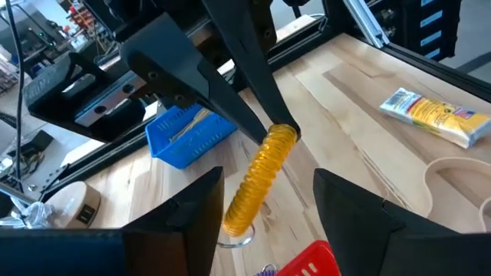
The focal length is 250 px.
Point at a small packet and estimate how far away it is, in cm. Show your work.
Location: (459, 125)
Endpoints: (431, 132), (441, 101)
Size in pixels = √((441 − 431)² + (132 − 101)²) = 33 px
Actual size ≈ 3.3 cm
Distance = focal length × actual size / size in pixels = 250 × 3.3 / 33 = 25.0 cm
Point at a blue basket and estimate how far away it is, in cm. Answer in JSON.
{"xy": [178, 152], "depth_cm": 39.1}
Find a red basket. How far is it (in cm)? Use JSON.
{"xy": [314, 264], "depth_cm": 18.7}
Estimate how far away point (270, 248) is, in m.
0.26
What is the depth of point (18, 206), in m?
0.40
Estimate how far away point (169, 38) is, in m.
0.11
